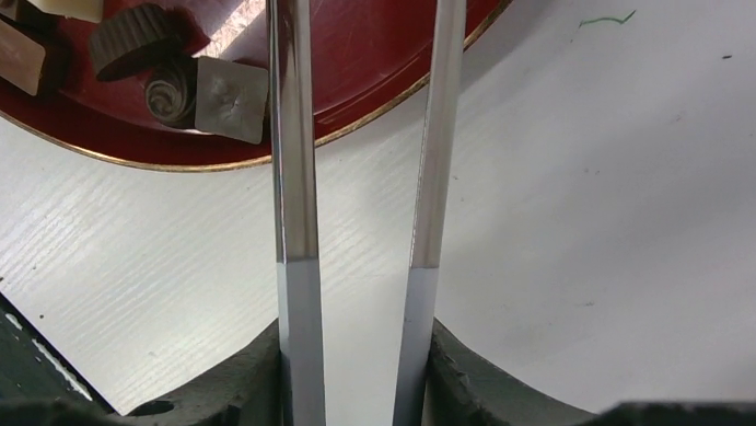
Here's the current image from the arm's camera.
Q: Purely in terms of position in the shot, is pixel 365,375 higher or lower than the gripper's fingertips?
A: lower
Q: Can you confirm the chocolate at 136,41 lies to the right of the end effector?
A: no
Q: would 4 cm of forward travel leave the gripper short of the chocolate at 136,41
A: yes
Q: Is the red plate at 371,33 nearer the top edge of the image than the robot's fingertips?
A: yes
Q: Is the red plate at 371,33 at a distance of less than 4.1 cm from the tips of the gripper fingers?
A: no
